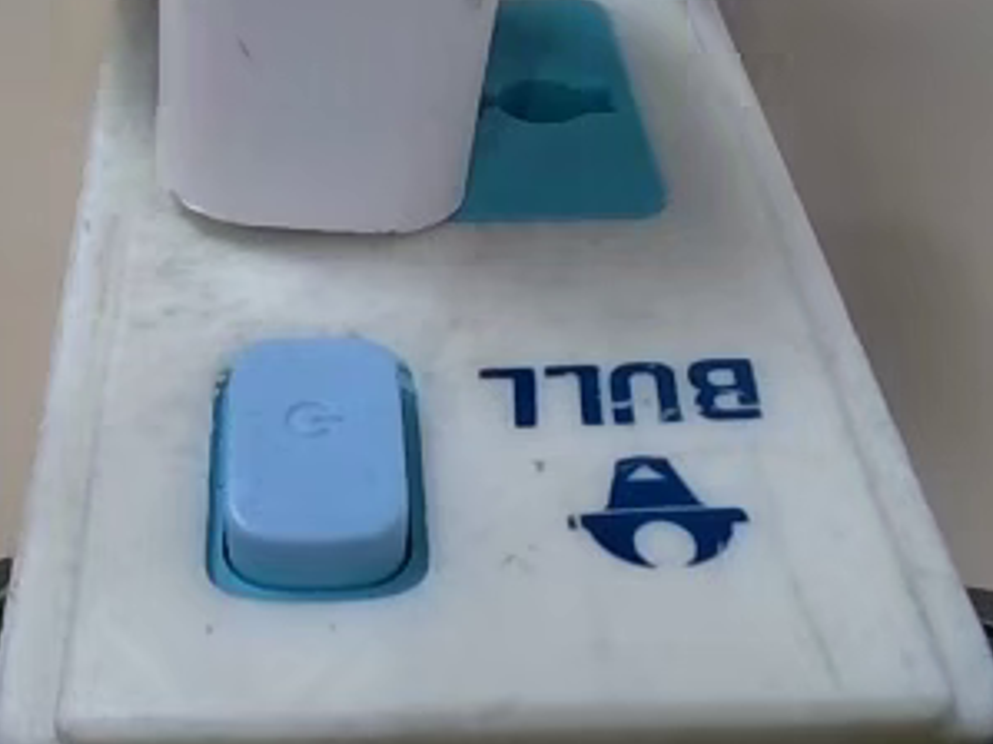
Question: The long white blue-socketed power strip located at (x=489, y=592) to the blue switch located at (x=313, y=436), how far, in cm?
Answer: 1.4 centimetres

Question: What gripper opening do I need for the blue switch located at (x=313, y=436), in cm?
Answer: 1.1 centimetres

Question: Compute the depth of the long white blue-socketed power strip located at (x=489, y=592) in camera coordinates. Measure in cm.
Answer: 7.4 centimetres

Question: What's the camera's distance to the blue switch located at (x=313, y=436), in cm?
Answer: 7.7 centimetres

